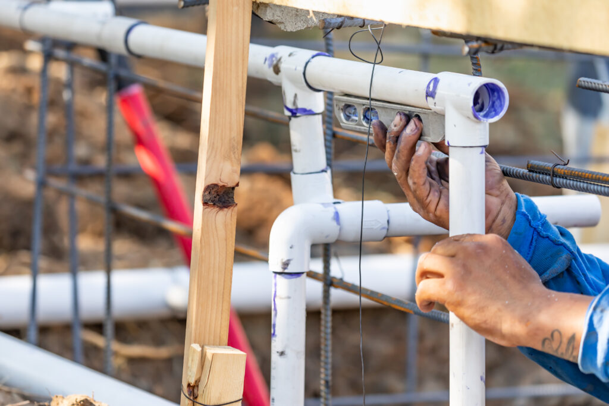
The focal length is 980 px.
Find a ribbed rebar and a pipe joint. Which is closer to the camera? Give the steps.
Ribbed rebar: pixel (108, 211), depth ≈ 155.5 cm
Pipe joint: pixel (467, 106), depth ≈ 84.6 cm
Depths: 84.6 < 155.5
Closer: pipe joint
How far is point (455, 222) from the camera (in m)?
0.875
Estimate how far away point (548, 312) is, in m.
0.827
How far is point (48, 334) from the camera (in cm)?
217.3
